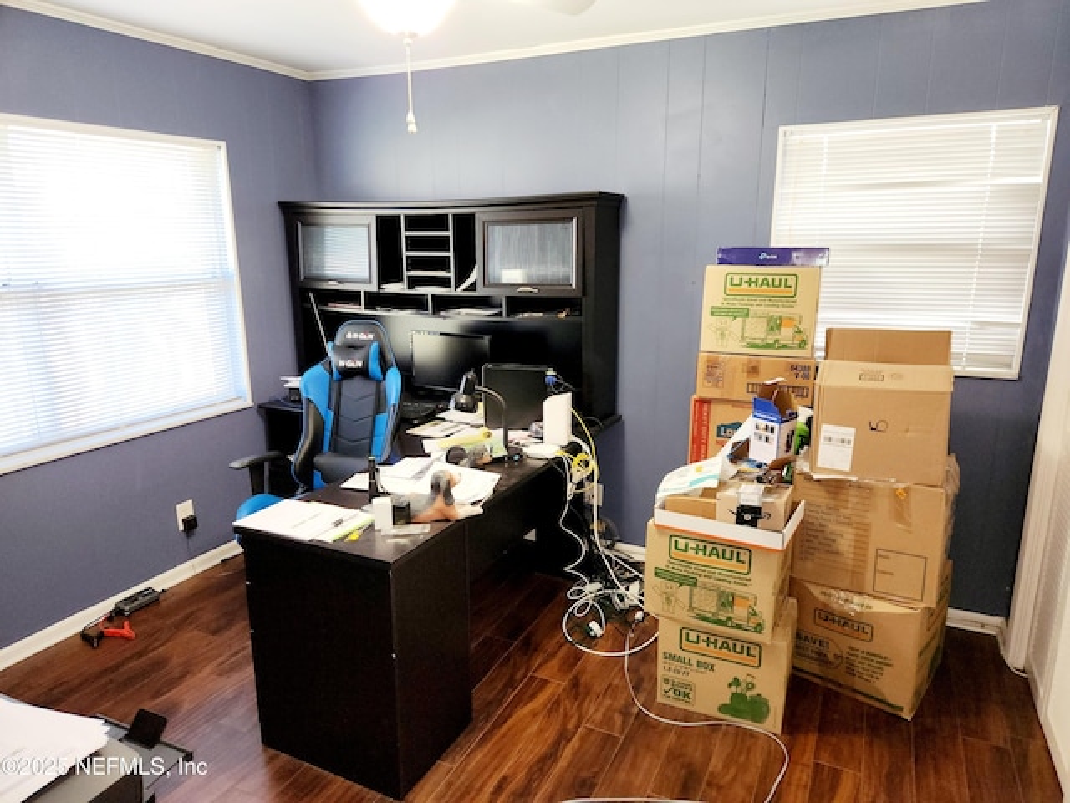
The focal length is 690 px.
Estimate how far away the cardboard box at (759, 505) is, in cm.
222.7
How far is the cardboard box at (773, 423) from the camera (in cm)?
247.3
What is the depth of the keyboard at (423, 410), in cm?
363.5
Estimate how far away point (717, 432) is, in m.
2.906
